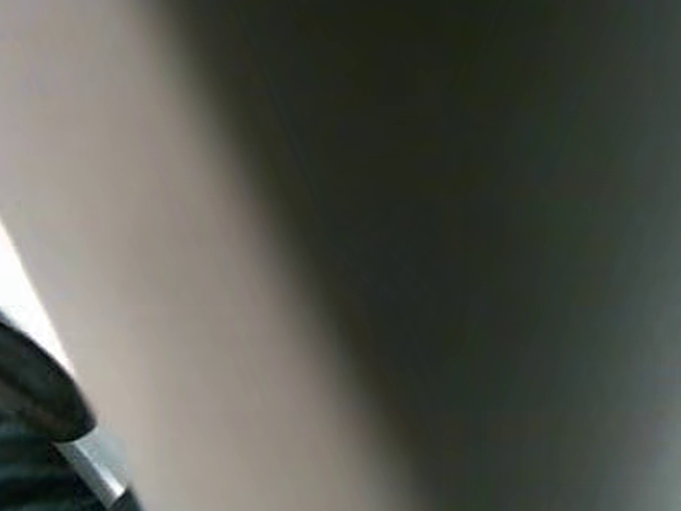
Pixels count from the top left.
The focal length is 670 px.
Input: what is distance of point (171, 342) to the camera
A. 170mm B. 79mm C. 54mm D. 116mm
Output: C. 54mm
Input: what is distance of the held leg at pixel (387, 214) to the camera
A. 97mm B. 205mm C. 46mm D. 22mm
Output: C. 46mm
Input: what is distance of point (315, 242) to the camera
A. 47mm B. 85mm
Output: A. 47mm
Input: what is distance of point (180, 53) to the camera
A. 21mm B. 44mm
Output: B. 44mm
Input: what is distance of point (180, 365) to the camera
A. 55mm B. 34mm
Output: A. 55mm
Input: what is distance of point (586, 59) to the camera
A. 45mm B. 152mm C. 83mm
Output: A. 45mm
